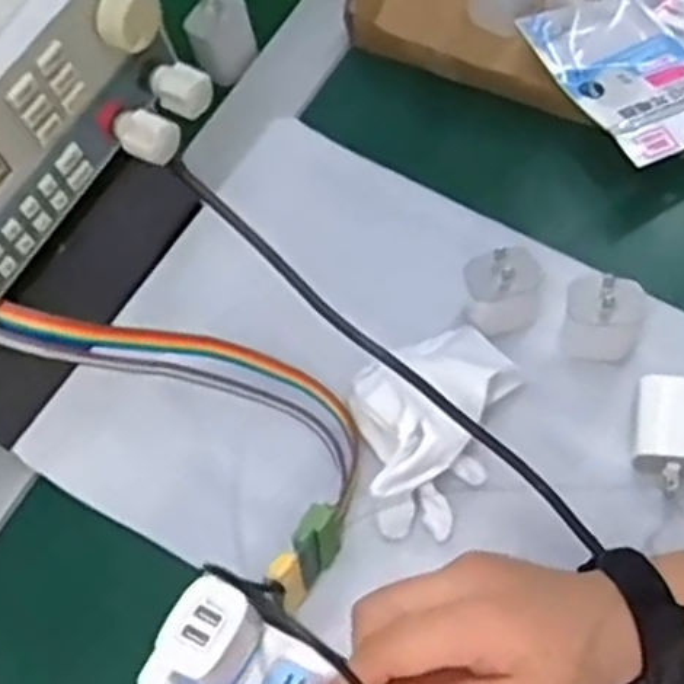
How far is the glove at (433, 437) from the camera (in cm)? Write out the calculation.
Edges: (444, 331), (444, 542)
Real span ≈ 11.3 cm
Apparent span = 542 - 331 = 211 px
Focal length ≈ 950 px
Depth = focal length * real span / apparent span = 950 * 11.3 / 211 = 50.9 cm
